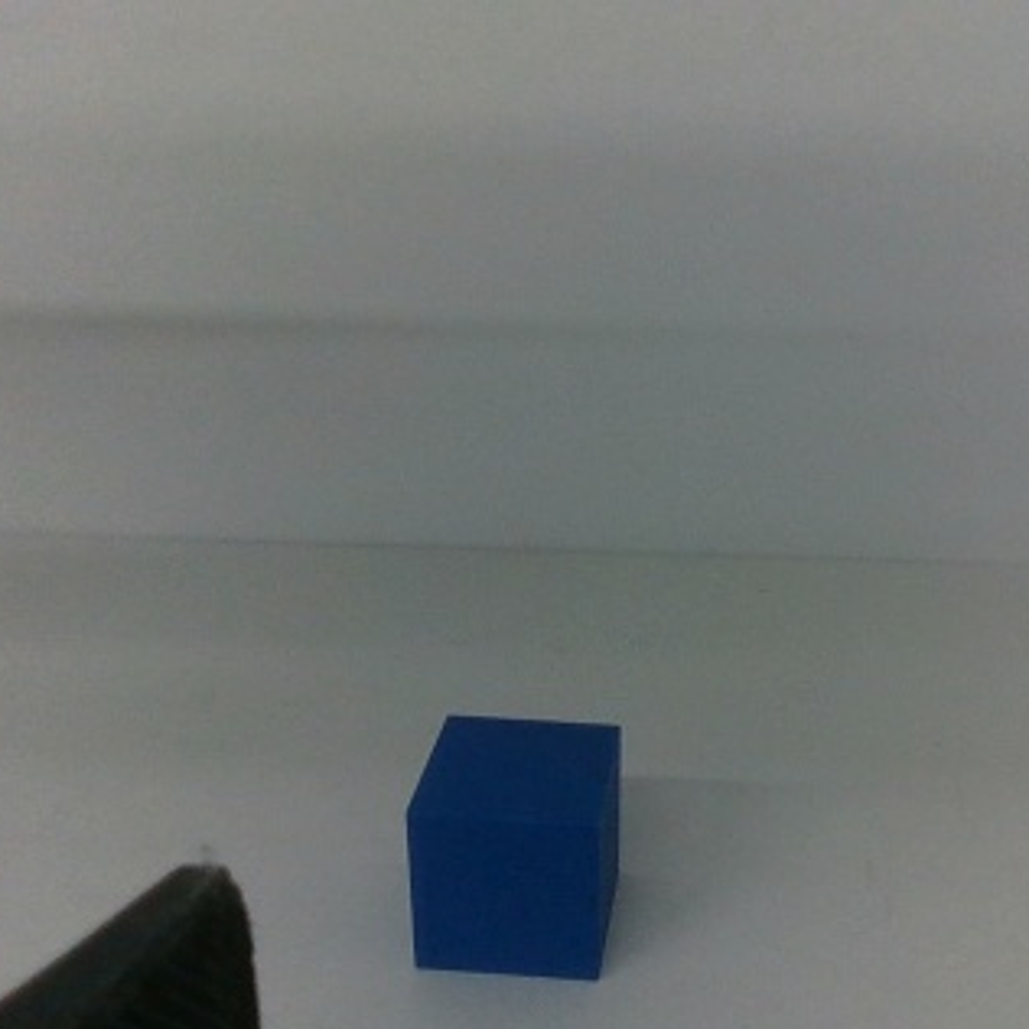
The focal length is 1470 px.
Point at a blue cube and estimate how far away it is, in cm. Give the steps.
Location: (516, 802)
Edges: (505, 970), (519, 720)
Size in pixels = √((519 - 505)² + (970 - 720)²) = 250 px
Physical size ≈ 6.8 cm
Distance from the camera = focal length · physical size / size in pixels = 1470 · 6.8 / 250 = 40.0 cm
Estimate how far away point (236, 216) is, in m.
0.607
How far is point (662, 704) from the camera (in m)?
0.535
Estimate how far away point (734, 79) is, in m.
0.578
